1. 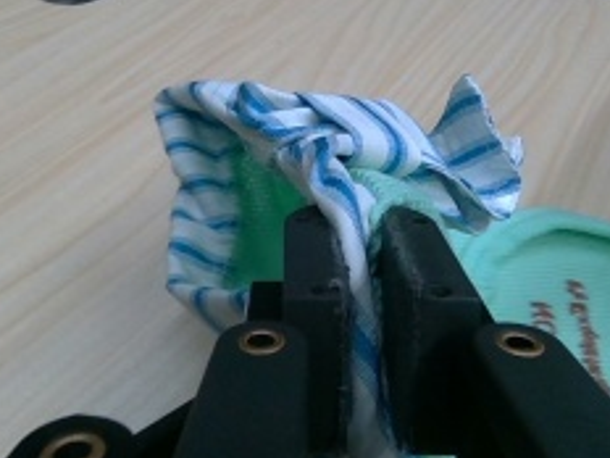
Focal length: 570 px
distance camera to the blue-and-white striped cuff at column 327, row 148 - 10.4 cm.
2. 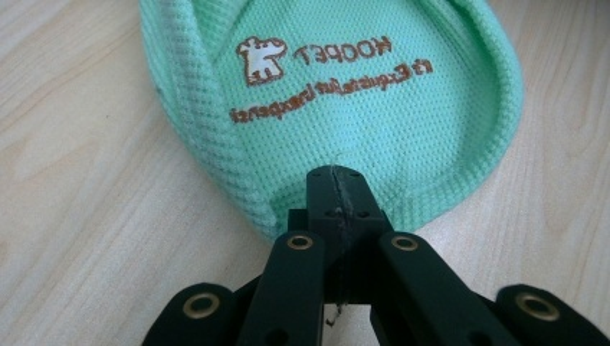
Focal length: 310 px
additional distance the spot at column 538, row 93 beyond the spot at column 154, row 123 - 2.4 cm.
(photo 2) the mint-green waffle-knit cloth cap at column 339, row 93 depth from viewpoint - 11.4 cm.
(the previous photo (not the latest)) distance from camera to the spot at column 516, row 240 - 25.7 cm.
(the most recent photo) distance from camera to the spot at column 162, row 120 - 12.0 cm.
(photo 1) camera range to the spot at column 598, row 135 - 31.0 cm.
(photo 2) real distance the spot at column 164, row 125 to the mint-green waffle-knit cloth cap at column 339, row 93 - 6.7 cm.
